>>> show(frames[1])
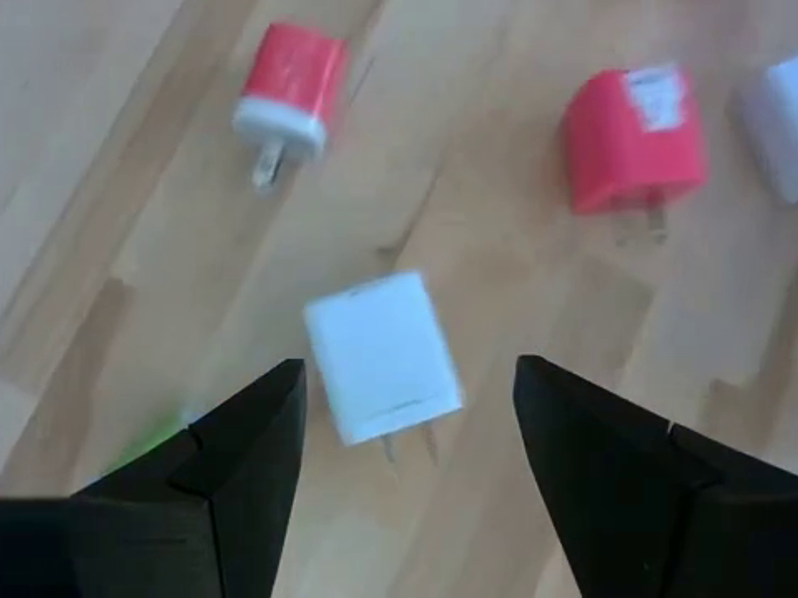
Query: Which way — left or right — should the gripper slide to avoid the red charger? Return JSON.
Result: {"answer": "left"}
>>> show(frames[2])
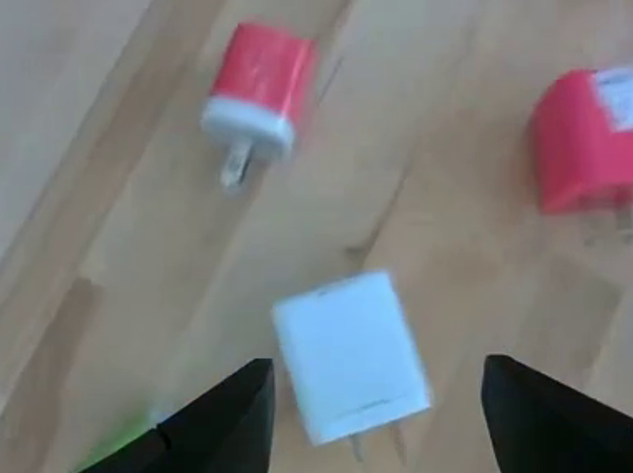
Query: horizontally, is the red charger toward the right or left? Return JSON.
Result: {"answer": "right"}
